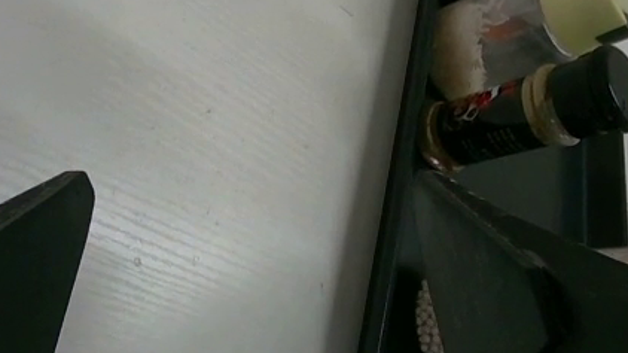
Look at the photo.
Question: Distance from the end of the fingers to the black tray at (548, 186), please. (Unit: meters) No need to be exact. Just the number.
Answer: 0.33

